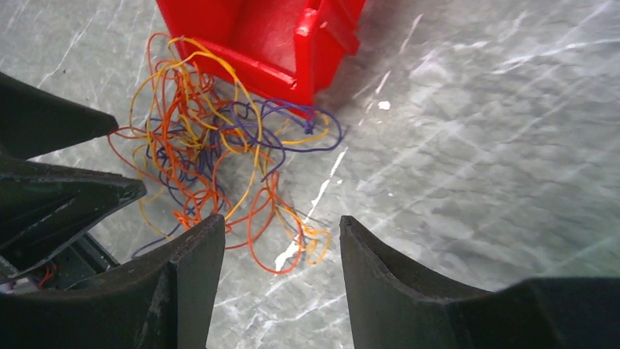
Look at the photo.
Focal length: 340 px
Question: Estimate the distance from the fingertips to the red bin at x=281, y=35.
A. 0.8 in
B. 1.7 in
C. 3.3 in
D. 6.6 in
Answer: D

